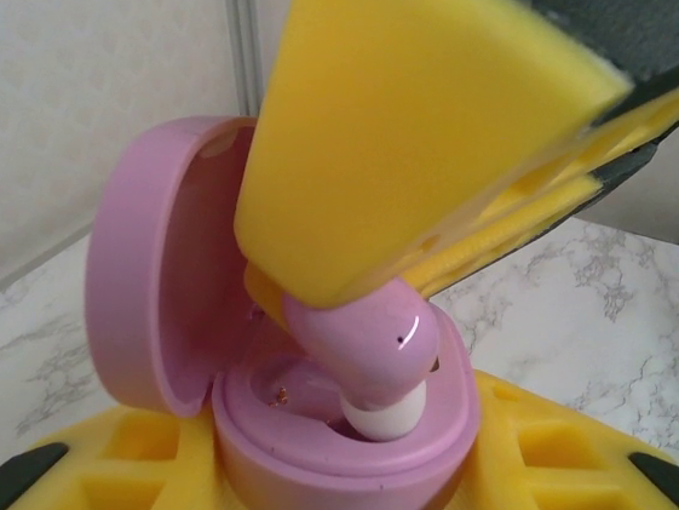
The pink earbud @ (x=370, y=350) appears at a camera distance of 2 inches.
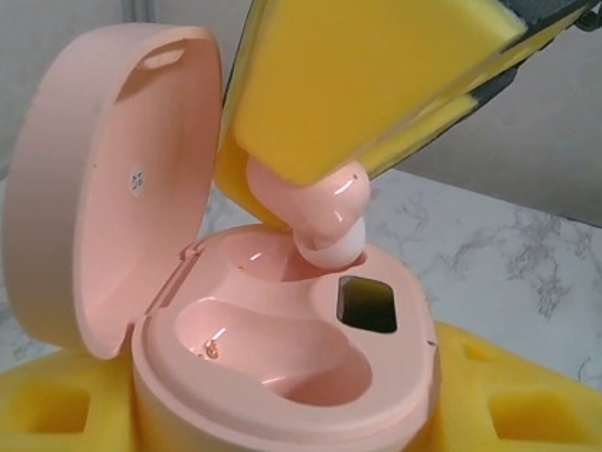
The spot at pixel (x=71, y=84) appears at a camera distance of 2 inches.
